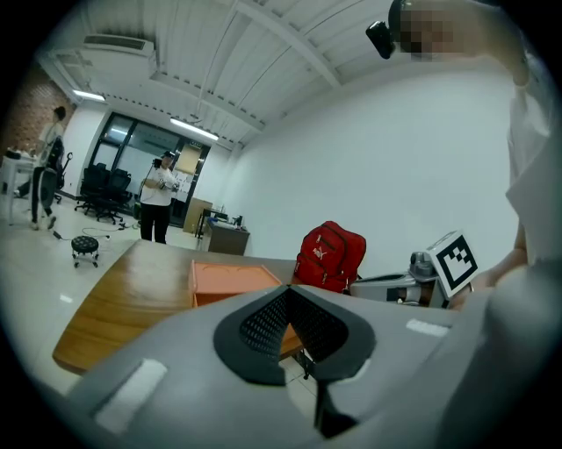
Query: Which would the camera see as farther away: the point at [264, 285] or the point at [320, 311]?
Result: the point at [264, 285]
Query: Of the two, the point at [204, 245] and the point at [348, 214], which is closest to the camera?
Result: the point at [348, 214]
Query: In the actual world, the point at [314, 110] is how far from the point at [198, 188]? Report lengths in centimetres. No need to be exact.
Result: 333 cm
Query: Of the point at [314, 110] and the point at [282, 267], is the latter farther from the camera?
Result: no
